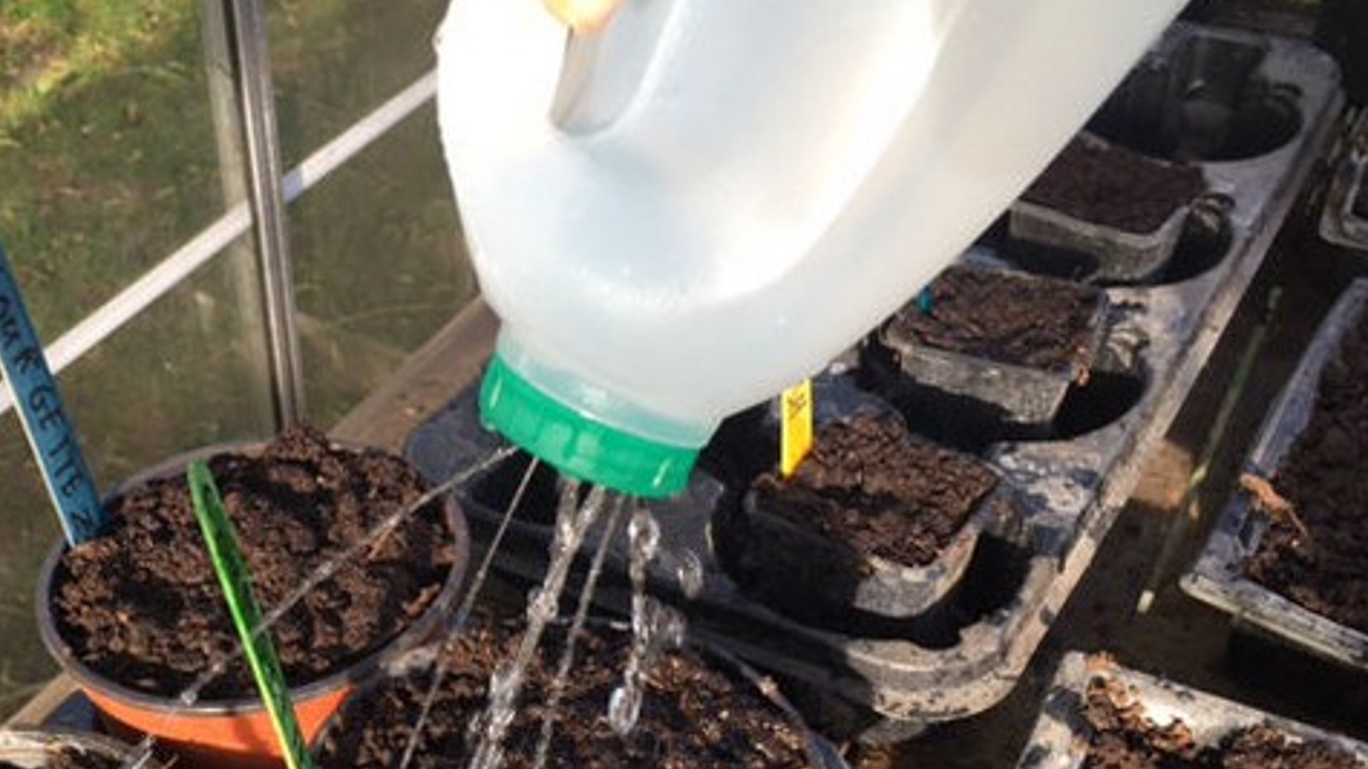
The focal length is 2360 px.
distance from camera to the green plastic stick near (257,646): 45 cm.
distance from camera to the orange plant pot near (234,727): 51 cm.
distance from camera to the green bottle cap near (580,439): 42 cm.
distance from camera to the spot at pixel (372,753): 50 cm.
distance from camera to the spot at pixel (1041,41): 41 cm.
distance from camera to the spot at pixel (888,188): 41 cm.
